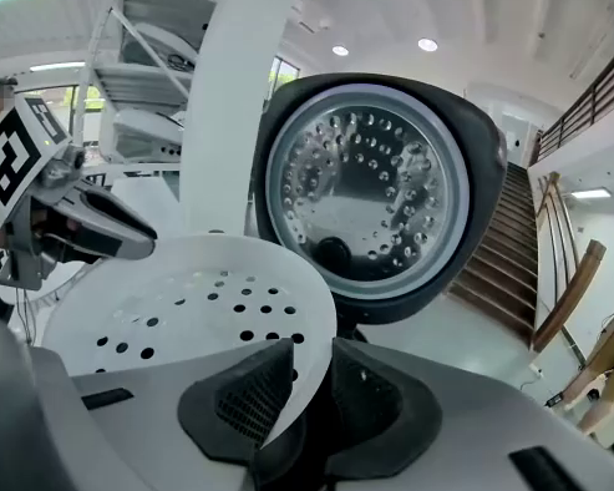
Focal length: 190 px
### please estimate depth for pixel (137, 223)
It's about 15.8 centimeters away.

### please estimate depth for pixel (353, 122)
It's about 16.3 centimeters away.

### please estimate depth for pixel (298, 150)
It's about 20.7 centimeters away.

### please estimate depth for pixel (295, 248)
It's about 25.7 centimeters away.

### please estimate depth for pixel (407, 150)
It's about 14.5 centimeters away.

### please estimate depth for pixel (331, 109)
It's about 16.7 centimeters away.

